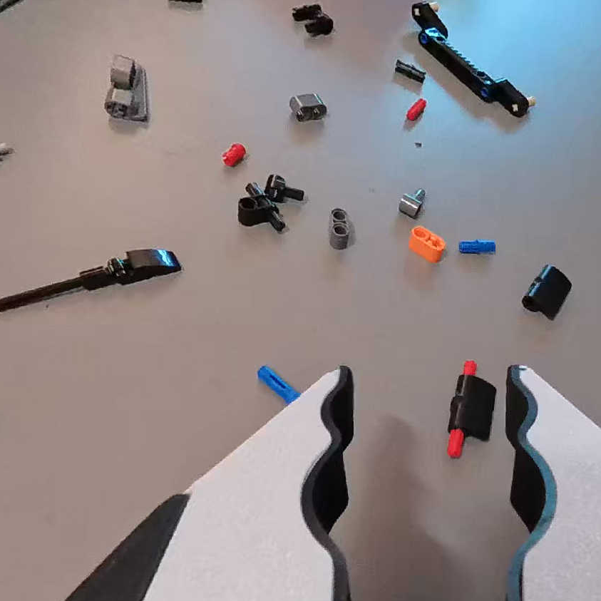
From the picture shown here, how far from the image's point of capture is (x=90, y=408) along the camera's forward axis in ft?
0.646

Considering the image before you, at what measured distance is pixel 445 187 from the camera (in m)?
0.282

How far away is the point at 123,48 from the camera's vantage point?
314mm

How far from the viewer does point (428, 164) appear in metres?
0.290

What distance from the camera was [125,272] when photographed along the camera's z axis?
0.226 metres

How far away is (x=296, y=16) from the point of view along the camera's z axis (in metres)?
0.345
